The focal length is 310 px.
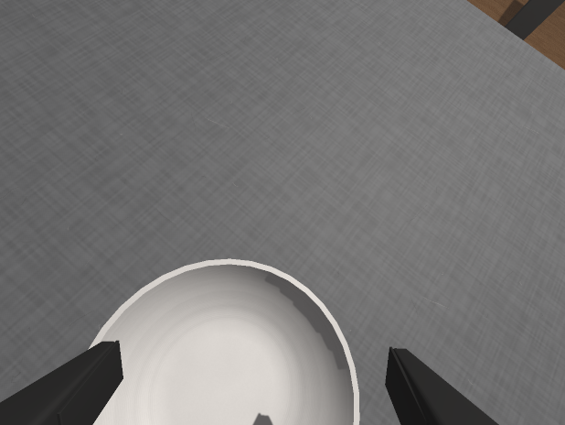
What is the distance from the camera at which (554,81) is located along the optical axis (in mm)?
331

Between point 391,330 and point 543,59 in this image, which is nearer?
point 391,330

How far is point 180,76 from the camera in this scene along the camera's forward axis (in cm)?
25.0

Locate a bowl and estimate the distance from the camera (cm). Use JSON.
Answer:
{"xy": [229, 354], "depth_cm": 18.5}

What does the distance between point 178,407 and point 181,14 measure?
29.7 centimetres

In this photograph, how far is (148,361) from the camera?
0.173 metres

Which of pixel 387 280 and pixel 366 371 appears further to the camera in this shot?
pixel 387 280

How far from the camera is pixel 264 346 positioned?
0.190 meters

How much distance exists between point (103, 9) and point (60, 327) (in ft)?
0.809

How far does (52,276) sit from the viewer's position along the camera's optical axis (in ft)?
0.612

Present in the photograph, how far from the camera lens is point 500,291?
0.771 ft

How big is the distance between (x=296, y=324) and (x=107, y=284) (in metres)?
0.116

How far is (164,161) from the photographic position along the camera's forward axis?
223 millimetres

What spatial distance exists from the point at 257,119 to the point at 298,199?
0.241 feet

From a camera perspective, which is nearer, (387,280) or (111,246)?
(111,246)

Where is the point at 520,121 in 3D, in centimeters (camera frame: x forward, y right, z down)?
(30.1, 23.0, -8.8)

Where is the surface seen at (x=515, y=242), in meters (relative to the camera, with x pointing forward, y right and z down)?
(0.253, 0.188, 0.024)

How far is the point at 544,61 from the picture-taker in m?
0.340
